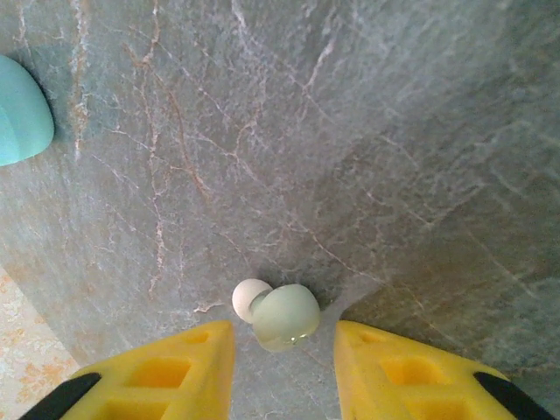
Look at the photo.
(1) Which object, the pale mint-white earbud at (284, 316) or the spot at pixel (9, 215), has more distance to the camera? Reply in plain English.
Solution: The spot at pixel (9, 215) is the farther one.
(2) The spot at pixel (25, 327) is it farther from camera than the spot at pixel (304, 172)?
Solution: yep
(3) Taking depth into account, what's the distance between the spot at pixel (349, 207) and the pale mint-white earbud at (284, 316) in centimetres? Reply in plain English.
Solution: The distance is about 3.2 cm.
